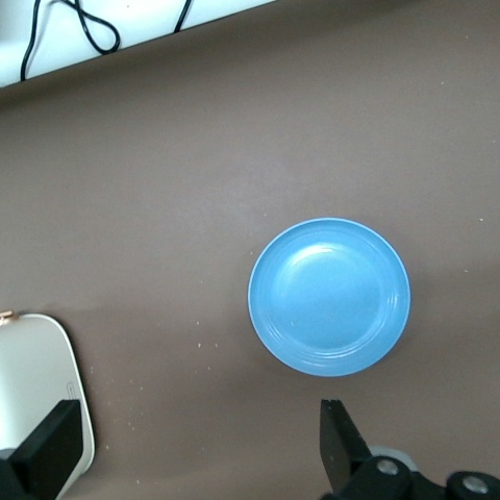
Q: If the arm reached for the image centre instead of the blue plate near 330,289, which way would it be off from the blue plate near 330,289, left or right?
A: left
Q: If you covered the half of the photo that does show the part of the blue plate near 330,289, which half would stay visible, left or right?
A: left
